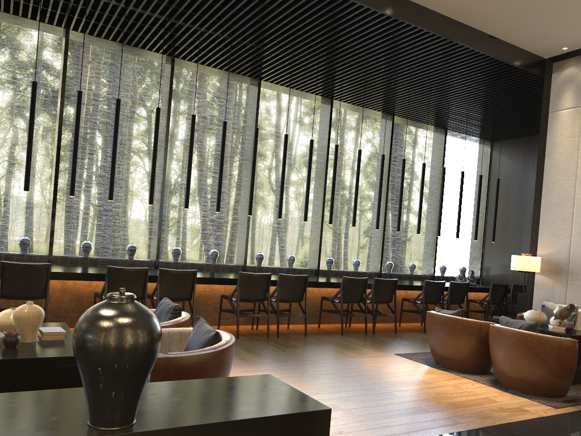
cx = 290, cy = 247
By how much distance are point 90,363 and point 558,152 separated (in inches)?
280

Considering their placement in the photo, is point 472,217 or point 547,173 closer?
point 547,173

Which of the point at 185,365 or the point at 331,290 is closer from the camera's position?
the point at 185,365

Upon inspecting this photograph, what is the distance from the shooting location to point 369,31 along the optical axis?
6361 millimetres

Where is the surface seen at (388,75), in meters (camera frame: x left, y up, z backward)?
(-1.51, 2.65, -7.76)

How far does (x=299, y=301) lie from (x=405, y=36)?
3.70 m

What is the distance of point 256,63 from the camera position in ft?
25.3

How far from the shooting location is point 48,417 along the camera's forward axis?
1.84 meters

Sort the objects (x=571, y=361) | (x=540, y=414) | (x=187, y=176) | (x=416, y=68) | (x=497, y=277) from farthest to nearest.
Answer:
(x=497, y=277), (x=416, y=68), (x=187, y=176), (x=571, y=361), (x=540, y=414)

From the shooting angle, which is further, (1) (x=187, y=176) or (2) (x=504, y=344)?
(1) (x=187, y=176)

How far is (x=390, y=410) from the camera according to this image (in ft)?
12.8

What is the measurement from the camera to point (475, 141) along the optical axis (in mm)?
11342

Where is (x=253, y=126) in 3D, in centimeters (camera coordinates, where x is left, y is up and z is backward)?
(63, 206, -854)

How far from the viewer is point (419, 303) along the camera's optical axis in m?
8.05

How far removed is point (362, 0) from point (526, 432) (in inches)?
180

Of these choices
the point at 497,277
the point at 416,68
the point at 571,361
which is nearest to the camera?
the point at 571,361

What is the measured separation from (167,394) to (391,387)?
2.83 metres

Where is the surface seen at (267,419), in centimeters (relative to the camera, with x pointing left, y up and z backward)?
(9, -69, -203)

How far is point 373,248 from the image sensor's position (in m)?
9.98

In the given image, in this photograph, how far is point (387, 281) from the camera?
7.46m

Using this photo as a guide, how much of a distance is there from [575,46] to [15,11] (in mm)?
7469

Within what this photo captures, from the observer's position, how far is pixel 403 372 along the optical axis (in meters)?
5.18

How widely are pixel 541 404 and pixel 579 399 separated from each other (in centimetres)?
54
